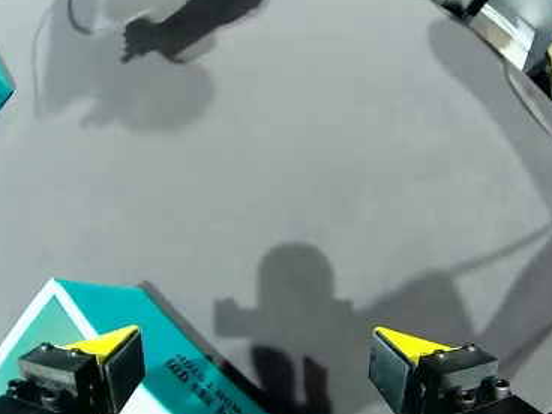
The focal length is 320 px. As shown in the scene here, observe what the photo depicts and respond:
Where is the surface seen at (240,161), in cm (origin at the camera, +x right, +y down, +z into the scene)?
(-3.6, -4.8, 32.7)

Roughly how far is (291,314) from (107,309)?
16.6 centimetres

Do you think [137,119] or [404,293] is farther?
[137,119]

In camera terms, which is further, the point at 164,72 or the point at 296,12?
the point at 296,12

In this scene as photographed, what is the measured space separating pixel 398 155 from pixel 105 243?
331 millimetres

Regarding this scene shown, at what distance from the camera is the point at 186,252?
30.0 centimetres

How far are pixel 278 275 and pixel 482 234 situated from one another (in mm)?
236

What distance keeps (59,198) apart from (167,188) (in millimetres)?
144

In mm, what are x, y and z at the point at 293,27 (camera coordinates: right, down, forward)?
(24, -244, 383)

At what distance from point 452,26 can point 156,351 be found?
0.581 meters

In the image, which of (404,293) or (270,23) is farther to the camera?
(270,23)

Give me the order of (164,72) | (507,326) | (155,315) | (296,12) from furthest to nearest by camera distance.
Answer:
(296,12) > (164,72) > (507,326) > (155,315)

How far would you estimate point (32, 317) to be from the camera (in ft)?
0.484

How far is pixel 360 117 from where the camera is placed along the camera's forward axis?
1.126ft

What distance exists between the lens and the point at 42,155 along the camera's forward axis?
13.02 inches

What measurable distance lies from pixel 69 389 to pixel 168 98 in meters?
0.351

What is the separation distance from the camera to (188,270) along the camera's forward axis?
0.968ft

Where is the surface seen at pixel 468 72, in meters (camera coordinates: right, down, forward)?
(0.280, -0.198, 0.371)

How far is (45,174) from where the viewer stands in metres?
0.323

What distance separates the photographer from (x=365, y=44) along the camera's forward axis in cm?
37.7

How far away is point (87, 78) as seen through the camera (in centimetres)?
36.3

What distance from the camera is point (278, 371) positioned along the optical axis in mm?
269

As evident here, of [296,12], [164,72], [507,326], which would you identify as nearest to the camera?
[507,326]
